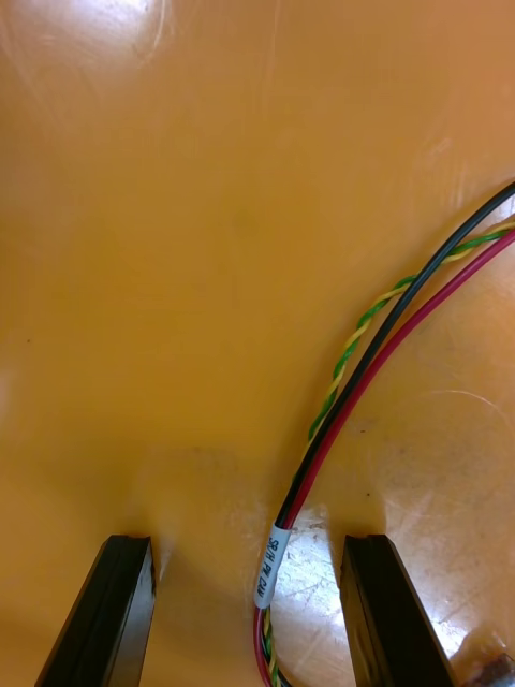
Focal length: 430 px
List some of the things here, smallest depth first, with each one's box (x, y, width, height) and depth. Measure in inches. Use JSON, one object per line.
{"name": "dark metal part", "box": [340, 536, 116, 151], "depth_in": 2.8}
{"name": "dark metal part", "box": [35, 536, 119, 151], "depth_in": 2.9}

